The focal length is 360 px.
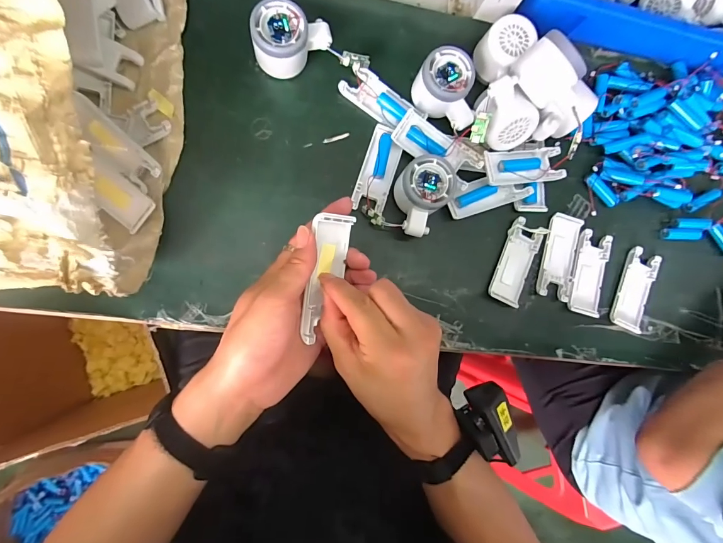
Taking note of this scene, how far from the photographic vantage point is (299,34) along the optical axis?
0.375m

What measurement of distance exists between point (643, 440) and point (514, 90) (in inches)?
17.32

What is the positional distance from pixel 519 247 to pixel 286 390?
33.0 cm

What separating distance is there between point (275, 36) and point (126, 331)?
0.983 meters

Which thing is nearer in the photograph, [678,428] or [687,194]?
[678,428]

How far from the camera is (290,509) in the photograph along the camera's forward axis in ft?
1.027

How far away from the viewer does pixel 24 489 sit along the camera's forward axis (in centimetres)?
82.4

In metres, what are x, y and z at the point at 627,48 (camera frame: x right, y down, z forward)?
(0.345, -0.290, 0.487)

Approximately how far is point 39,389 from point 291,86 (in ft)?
3.782

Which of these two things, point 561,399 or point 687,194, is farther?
point 561,399

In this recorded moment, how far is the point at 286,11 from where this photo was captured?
376 mm

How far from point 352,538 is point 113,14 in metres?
0.547

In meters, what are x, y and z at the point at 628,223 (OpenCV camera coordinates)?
(0.352, -0.063, 0.492)

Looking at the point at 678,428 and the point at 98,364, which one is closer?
the point at 678,428

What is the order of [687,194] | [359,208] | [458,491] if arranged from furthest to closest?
[687,194] > [359,208] > [458,491]

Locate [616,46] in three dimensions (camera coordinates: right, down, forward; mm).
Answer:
(330, -292, 486)

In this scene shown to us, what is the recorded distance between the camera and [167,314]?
0.379m

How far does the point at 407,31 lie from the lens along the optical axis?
17.68 inches

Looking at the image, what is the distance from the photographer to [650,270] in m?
0.484

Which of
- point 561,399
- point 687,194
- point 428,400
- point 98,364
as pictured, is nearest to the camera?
point 428,400

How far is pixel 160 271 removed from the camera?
1.254 ft

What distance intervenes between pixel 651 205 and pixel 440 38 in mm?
359

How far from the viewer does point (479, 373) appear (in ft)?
3.788
